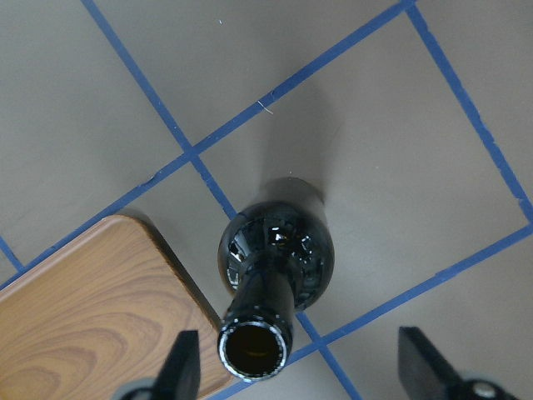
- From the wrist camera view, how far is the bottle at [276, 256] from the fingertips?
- Approximately 5.1 centimeters.
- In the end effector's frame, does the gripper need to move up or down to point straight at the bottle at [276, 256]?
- Up.
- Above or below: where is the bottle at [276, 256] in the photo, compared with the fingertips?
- Above.
